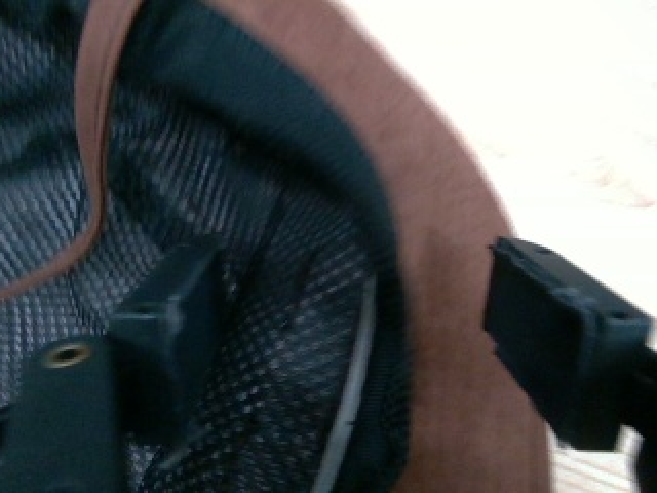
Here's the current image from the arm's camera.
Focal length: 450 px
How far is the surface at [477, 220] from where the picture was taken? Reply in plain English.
The depth is 11.5cm.
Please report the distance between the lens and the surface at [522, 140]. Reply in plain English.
About 19.5cm.
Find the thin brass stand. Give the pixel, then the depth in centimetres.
This photo doesn't show any thin brass stand.
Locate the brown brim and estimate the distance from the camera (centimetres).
[450, 206], 11.6cm
